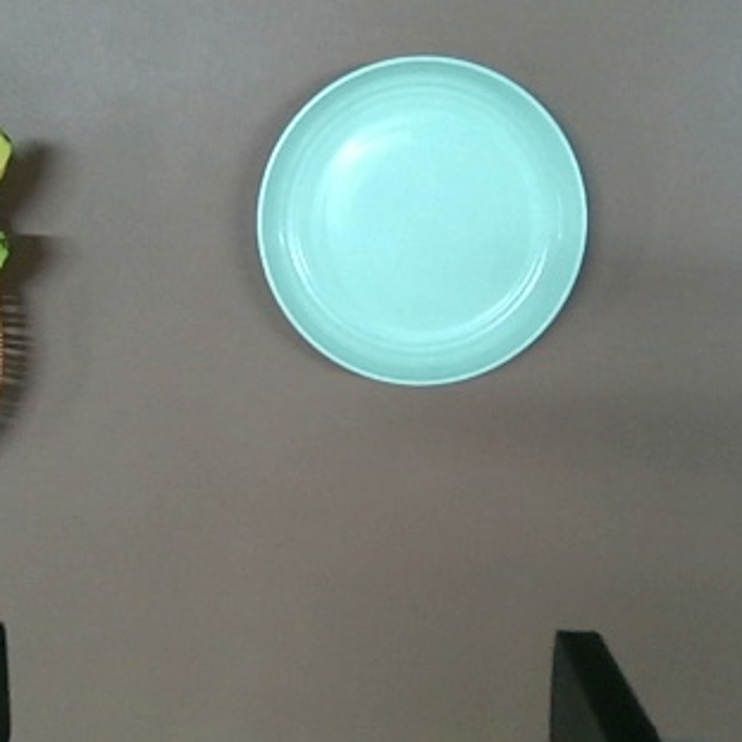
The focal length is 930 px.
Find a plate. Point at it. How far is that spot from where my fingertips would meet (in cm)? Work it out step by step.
Where the fingertips would meet: pixel (281, 684), depth ≈ 16.4 cm
Plate: pixel (423, 192), depth ≈ 57.5 cm
Forward = object depth − fingertip depth = 57.5 − 16.4 = 41.1 cm
Right of the fingertips ≈ 6.3 cm
Down from the fingertips ≈ -15.1 cm
Total distance = √(forward² + right² + down²) = √(41.1² + 6.3² + (-15.1)²) = 44.2 cm
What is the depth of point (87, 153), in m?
0.584
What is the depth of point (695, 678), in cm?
63.9
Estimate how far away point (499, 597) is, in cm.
63.4
